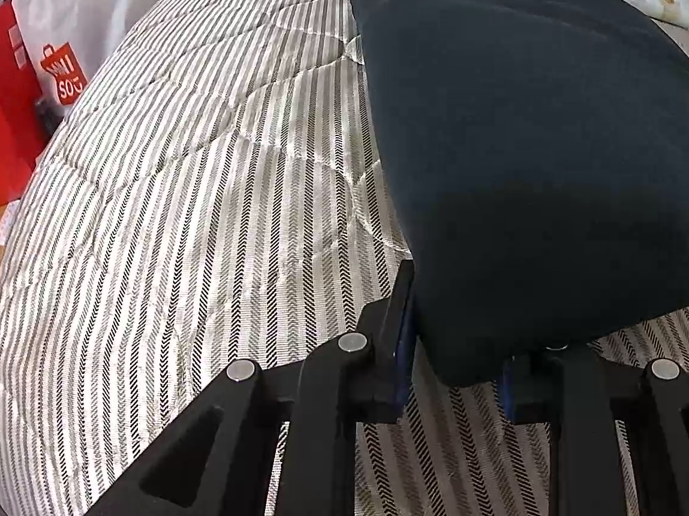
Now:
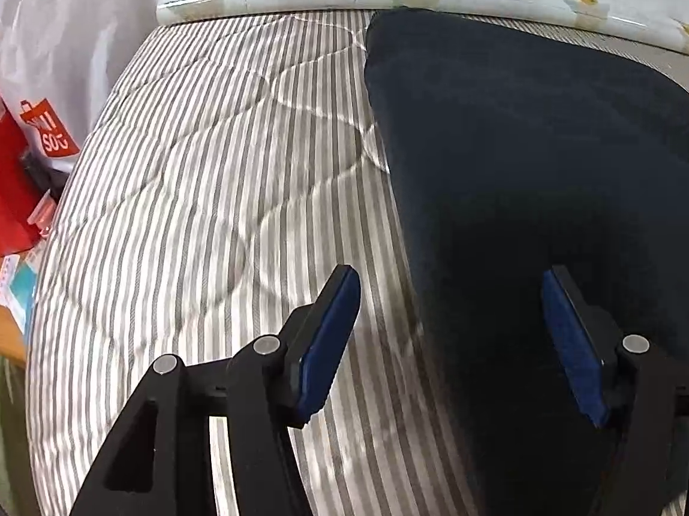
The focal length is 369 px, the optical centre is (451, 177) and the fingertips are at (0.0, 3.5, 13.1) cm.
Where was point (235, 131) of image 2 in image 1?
[237, 44]
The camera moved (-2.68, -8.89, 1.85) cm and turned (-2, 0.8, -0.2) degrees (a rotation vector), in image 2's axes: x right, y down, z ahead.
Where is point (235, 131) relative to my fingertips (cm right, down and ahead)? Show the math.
Match in image 1: (237, 44)
Lens distortion: too large to triangulate
Depth by eye ≈ 23.5 cm
Right of the camera ≈ -15.7 cm
Down from the camera ≈ -3.3 cm
Offset = (right, down, depth) - fingertips = (-15.7, -3.3, 23.5) - (0.0, 3.5, 13.1) = (-15.7, -6.8, 10.4) cm
Between the fingers? no
